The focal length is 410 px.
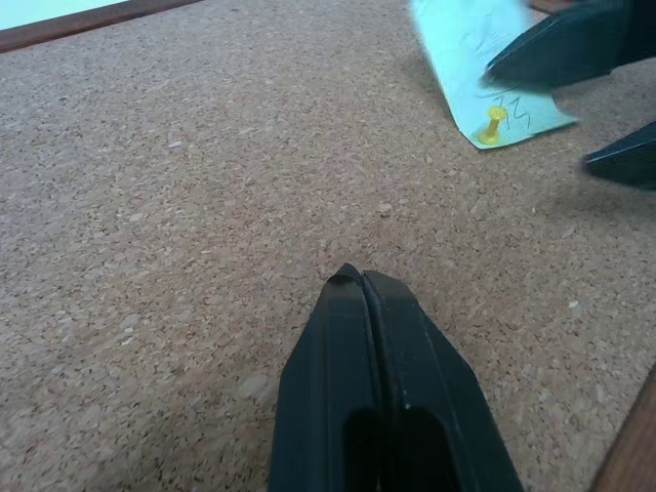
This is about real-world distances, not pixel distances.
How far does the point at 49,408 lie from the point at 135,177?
0.072 metres

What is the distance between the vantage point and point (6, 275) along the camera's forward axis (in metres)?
0.103

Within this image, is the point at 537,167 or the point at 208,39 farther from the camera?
the point at 208,39

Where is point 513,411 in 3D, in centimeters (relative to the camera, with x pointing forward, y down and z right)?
(8.7, 3.6, 4.0)

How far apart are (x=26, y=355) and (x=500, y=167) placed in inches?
5.82

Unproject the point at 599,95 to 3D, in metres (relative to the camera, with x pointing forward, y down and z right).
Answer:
(0.175, -0.067, 0.119)

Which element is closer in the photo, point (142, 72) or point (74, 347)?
point (74, 347)

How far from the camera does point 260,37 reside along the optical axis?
195mm

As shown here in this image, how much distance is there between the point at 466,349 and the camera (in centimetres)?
9.6

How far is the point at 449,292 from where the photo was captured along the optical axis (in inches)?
4.17

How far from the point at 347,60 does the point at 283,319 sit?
0.136m

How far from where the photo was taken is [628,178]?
0.108m

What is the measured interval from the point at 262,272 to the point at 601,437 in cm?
8.6

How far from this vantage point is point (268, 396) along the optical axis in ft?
0.285

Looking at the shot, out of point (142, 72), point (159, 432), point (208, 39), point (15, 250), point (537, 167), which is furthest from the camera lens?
point (208, 39)

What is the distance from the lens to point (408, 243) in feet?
0.380

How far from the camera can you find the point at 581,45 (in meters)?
0.150

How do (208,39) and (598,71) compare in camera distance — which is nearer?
(598,71)

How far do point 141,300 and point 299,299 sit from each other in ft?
0.130

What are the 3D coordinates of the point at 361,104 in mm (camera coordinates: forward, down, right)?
(161, -58, 13)

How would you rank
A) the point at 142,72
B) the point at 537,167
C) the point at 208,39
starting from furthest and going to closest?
the point at 208,39
the point at 142,72
the point at 537,167

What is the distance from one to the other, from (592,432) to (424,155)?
0.095 meters

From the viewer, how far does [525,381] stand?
0.091 meters
